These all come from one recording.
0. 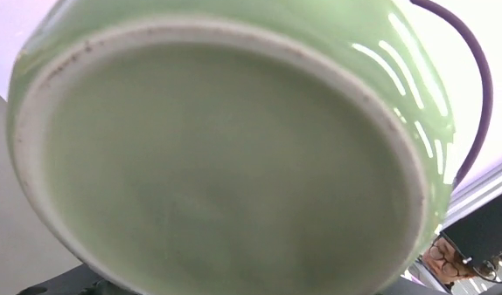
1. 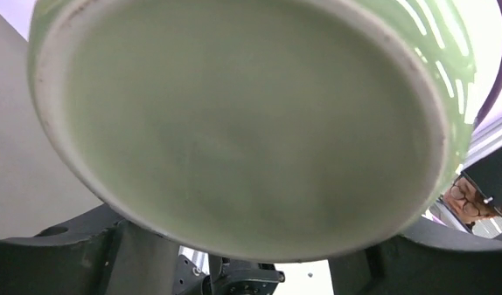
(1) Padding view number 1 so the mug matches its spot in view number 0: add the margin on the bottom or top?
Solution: Top
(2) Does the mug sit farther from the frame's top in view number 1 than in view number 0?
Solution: No
